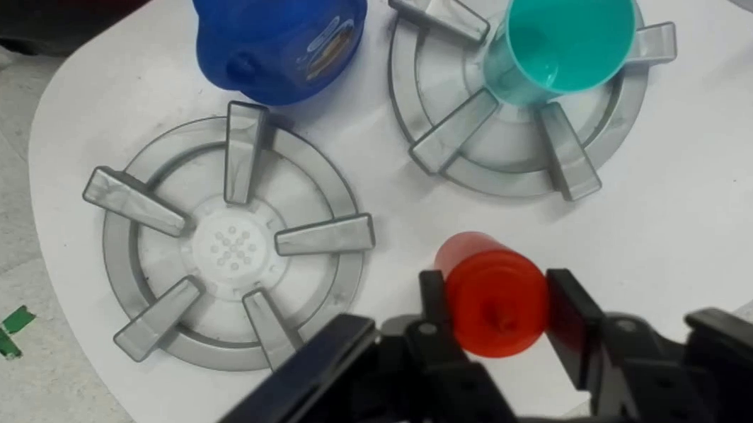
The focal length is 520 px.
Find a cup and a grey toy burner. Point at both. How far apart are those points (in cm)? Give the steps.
Cup: pixel (558, 49), depth ≈ 23.6 cm
Grey toy burner: pixel (221, 242), depth ≈ 26.4 cm
Gap in the image plane ≈ 18.5 cm
Depth gap = 26.4 - 23.6 = 2.8 cm
Distance = √(gap in the image plane² + depth gap²) = √(18.5² + 2.8²) = 18.7 cm
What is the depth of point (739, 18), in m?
0.268
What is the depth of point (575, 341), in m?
0.139
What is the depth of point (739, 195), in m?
0.279
